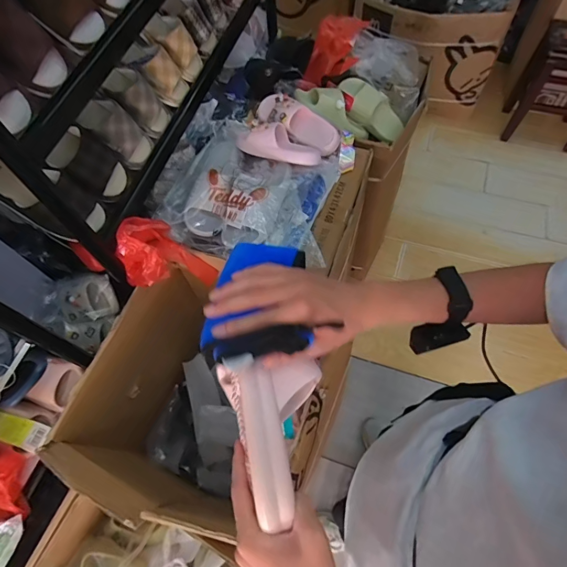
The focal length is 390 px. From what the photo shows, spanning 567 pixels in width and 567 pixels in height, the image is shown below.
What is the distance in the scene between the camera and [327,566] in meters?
0.335

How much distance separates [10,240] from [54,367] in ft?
1.084

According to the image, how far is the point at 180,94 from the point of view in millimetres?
993

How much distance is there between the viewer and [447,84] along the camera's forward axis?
6.719ft

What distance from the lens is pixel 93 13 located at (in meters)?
0.680

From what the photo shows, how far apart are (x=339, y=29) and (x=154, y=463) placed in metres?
1.399

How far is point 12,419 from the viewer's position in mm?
843

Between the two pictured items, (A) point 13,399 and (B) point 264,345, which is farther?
(A) point 13,399

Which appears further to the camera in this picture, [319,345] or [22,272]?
[22,272]

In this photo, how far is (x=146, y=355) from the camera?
3.365 feet

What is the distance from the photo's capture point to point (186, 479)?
3.769 ft

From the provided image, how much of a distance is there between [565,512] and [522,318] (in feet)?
0.812

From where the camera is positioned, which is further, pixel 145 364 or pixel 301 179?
pixel 145 364

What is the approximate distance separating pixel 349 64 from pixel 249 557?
1.216 meters

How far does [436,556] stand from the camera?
1.114 feet

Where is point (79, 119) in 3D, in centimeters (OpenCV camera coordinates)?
(-43.1, -34.8, 82.7)

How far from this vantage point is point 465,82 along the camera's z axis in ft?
6.641

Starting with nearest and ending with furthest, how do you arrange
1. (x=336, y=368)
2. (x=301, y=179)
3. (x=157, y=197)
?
(x=336, y=368)
(x=301, y=179)
(x=157, y=197)

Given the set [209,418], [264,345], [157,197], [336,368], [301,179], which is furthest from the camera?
[157,197]

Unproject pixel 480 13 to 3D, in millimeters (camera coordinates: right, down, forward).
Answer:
(879, -1207, 1745)

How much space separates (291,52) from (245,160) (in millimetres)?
511

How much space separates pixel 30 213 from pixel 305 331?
648 millimetres

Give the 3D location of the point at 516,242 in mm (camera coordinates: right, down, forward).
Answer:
(1068, -186, 1791)
